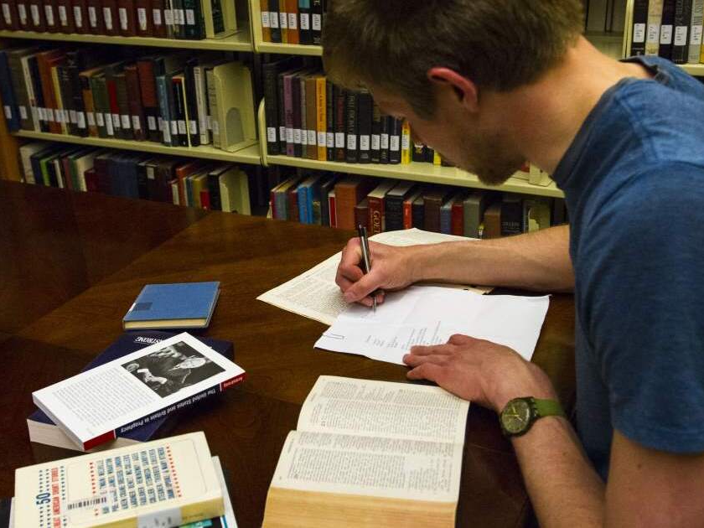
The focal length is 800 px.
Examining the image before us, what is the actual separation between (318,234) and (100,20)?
173 cm

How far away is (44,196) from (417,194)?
1.30 m

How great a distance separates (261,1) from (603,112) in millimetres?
2004

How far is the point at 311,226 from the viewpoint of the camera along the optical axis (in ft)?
5.46

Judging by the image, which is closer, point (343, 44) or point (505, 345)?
point (343, 44)

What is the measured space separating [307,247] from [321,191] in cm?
132

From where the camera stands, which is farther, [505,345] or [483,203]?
[483,203]

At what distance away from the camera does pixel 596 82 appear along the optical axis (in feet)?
2.83

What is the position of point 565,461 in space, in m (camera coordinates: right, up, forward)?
(0.24, -0.23, 0.92)

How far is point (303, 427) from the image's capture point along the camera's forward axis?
1.00 metres

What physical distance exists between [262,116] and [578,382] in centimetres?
197

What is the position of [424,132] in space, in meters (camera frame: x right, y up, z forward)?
(0.09, 0.16, 0.99)

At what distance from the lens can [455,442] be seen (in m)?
0.97

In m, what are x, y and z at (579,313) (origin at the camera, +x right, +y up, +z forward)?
(0.24, -0.05, 0.84)

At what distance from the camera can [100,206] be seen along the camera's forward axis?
1.83 metres

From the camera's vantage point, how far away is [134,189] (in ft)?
10.5

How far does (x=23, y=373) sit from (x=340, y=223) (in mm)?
1791

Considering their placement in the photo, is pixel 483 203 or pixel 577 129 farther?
pixel 483 203

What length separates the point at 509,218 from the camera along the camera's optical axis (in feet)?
8.79

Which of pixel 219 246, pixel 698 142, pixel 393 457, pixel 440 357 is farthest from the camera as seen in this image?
pixel 219 246

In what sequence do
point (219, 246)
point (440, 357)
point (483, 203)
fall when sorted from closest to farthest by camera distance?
point (440, 357) → point (219, 246) → point (483, 203)

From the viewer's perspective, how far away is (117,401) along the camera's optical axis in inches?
41.0

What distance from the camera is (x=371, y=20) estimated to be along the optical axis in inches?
34.9
